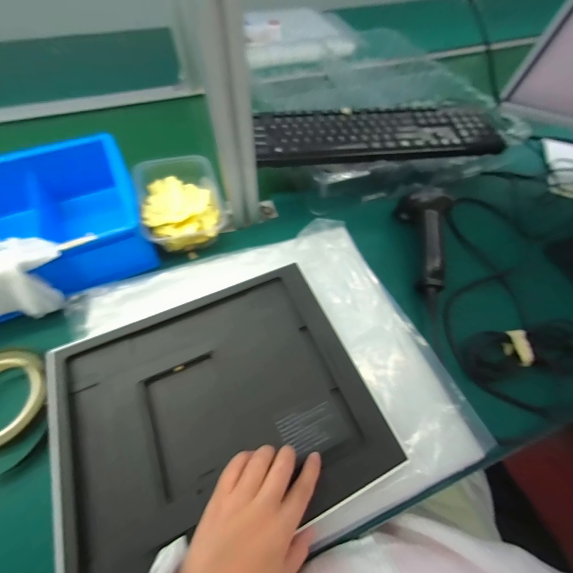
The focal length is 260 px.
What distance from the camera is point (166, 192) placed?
40.2 cm

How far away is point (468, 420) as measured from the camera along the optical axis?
28.5cm

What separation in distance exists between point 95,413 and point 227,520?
0.555ft

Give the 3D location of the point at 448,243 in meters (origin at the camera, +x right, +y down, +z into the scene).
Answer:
(0.254, -0.067, 0.414)

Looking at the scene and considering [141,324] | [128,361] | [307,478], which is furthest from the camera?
[141,324]

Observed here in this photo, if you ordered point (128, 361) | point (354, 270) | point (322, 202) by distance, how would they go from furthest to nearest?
point (322, 202)
point (354, 270)
point (128, 361)

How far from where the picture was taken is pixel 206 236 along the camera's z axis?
0.374 metres

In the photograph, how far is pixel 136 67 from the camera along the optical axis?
1.184m

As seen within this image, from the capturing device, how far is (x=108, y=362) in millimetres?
290

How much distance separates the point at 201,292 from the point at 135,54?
1.409 m

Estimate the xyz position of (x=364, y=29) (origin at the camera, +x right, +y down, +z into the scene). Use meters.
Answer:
(0.228, -0.748, 0.769)

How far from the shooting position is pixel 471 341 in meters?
0.328

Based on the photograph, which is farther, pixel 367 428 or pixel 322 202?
pixel 322 202

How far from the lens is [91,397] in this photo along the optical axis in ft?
0.891

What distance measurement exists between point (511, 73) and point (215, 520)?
71.4 cm

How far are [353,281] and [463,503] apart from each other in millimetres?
380

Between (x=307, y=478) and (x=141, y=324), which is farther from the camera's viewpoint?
(x=141, y=324)

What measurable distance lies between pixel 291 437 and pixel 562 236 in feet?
1.622

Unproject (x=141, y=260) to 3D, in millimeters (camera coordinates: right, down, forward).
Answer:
(-196, -35, 357)

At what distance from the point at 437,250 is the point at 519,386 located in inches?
7.37

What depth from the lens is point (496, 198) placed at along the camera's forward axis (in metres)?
0.444

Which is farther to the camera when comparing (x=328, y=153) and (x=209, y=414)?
(x=328, y=153)

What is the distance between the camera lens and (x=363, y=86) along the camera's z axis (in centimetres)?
58.0
